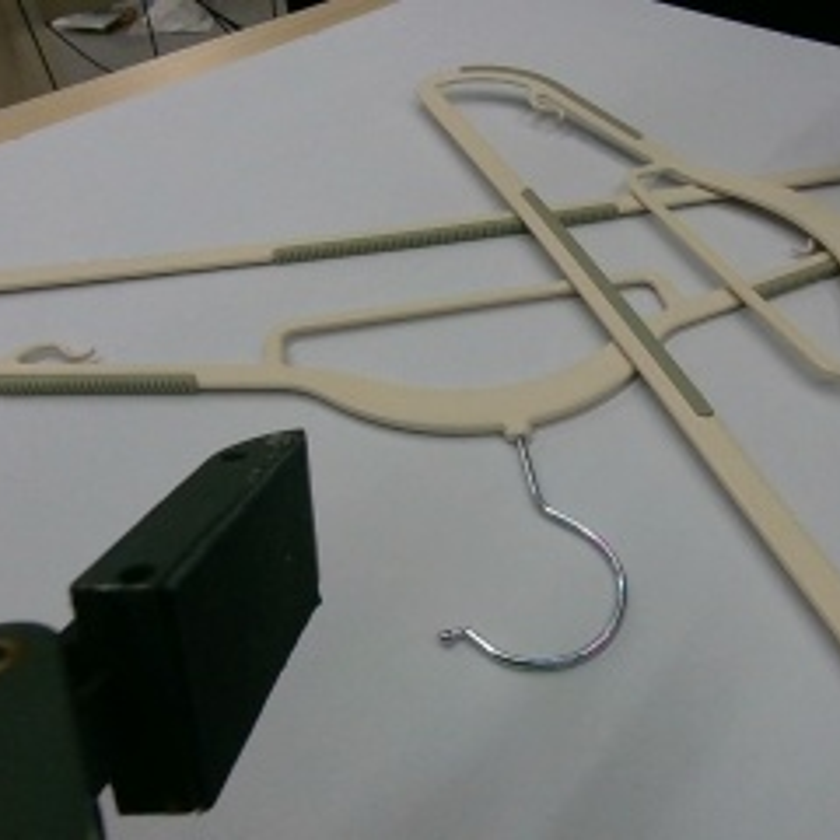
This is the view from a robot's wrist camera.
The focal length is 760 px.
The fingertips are 0.10 m off the tabletop.
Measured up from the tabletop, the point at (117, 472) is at 0.00 m.
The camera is 0.18 m above the tabletop.
